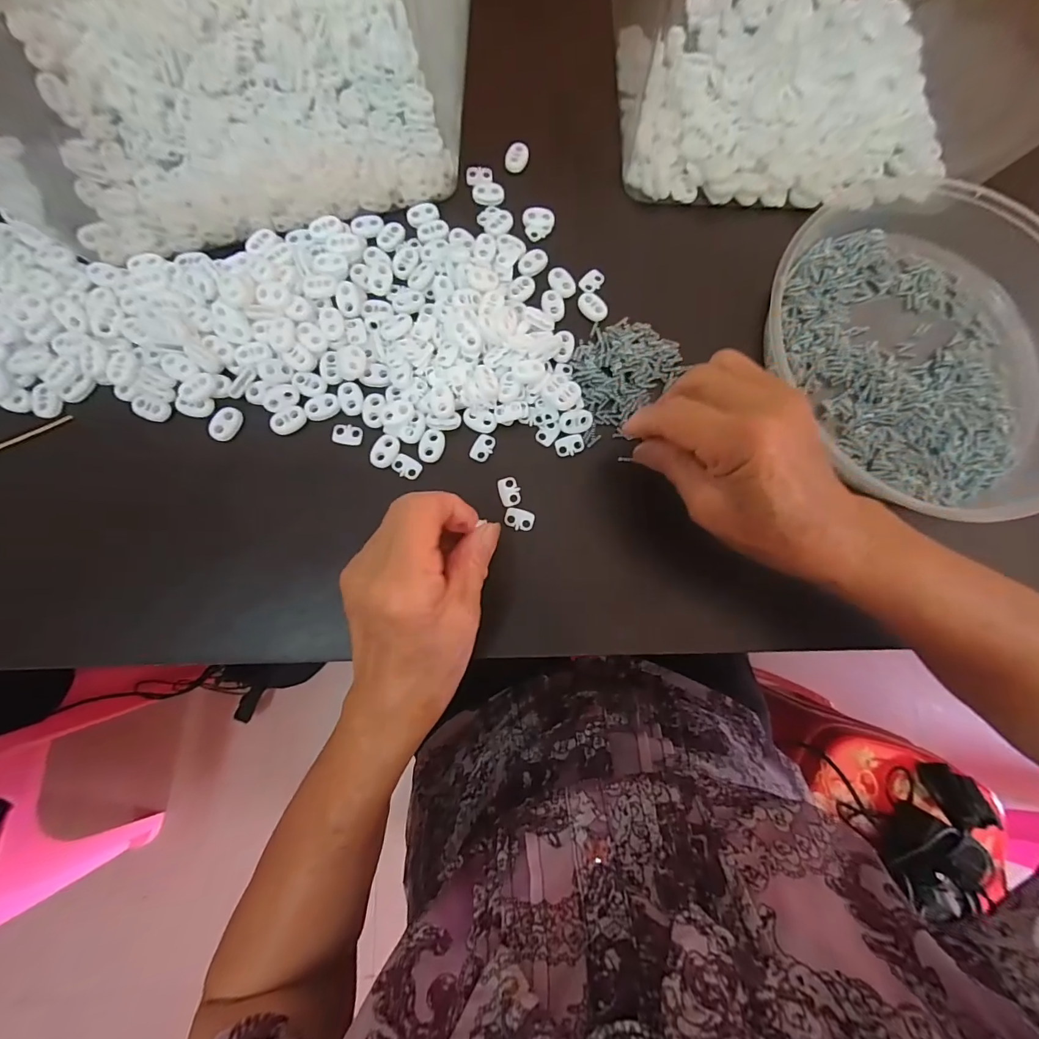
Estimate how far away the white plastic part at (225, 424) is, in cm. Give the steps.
Endpoints: (208, 424), (243, 424)
Real size: about 2.2 cm
Size in pixels = 243 - 208 = 35 px
Focal length: about 450 px
Distance = focal length * real size / size in pixels = 450 * 2.2 / 35 = 28.3 cm
